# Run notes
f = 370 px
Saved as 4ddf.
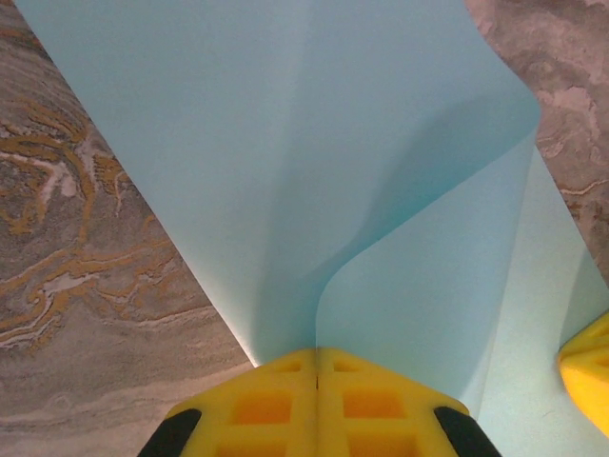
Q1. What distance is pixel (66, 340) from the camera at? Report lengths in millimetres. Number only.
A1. 84

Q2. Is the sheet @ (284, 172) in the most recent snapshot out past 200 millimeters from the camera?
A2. no

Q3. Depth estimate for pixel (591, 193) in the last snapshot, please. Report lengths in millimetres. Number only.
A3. 110

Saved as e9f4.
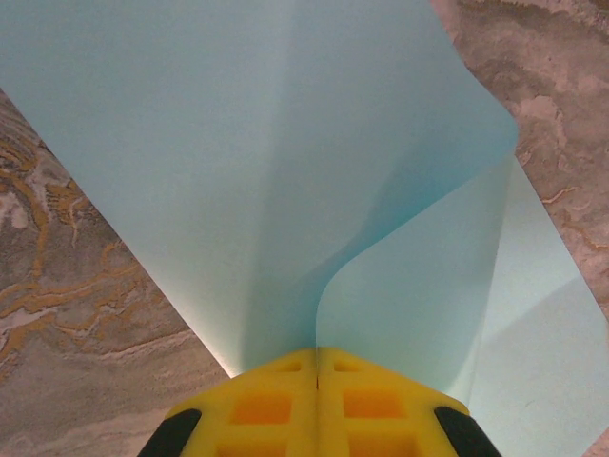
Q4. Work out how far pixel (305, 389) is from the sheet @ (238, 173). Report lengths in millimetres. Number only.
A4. 50

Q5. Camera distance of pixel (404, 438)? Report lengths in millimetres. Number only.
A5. 58

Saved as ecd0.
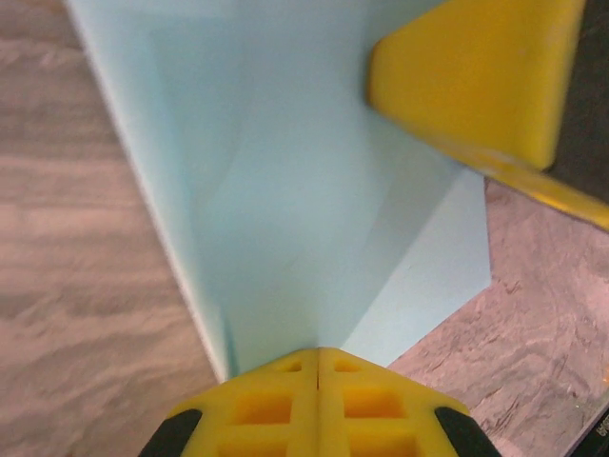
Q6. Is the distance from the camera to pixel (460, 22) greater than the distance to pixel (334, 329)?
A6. no

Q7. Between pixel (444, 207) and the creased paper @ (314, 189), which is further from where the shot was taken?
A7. pixel (444, 207)

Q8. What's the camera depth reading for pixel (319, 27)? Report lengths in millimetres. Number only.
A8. 76

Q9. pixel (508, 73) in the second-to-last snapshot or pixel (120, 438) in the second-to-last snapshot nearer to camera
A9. pixel (120, 438) in the second-to-last snapshot

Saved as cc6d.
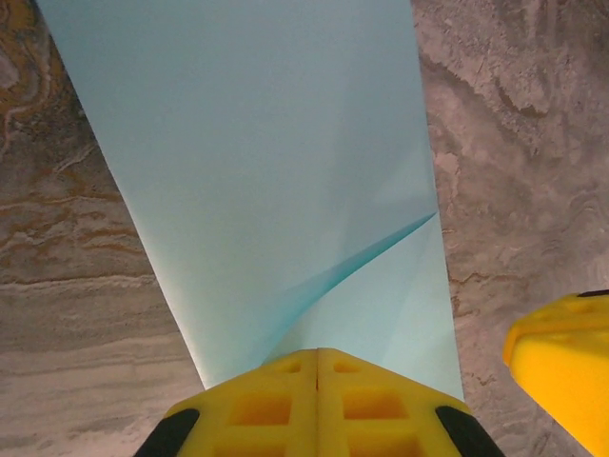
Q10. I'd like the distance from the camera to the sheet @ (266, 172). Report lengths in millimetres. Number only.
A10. 100

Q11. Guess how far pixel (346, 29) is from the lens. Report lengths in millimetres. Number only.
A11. 105

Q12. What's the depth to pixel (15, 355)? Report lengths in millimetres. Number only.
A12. 78

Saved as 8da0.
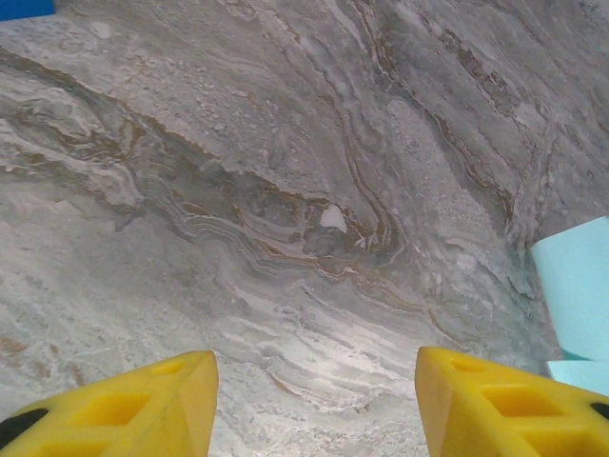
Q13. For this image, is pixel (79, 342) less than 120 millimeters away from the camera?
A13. no

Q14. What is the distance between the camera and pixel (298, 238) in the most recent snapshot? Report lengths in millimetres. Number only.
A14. 246

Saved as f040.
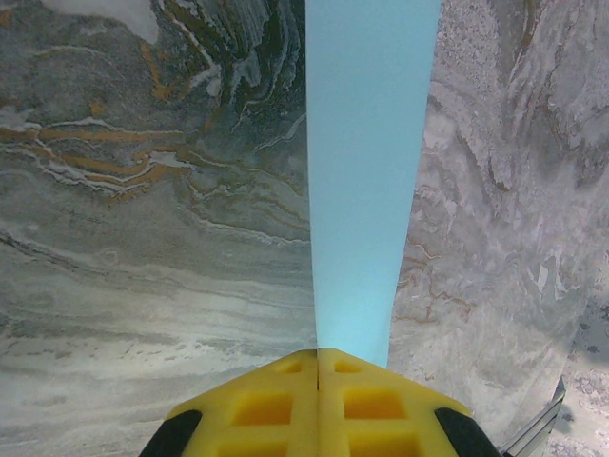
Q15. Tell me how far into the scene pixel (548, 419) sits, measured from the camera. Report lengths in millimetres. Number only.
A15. 544

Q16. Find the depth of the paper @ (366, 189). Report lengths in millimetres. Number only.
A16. 129

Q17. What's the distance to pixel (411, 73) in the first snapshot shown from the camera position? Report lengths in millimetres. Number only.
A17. 98

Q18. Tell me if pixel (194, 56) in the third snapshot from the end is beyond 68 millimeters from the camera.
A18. yes

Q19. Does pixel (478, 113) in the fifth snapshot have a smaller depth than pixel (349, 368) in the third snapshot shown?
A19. no

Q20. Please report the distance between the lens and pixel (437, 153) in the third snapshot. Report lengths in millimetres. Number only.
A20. 105

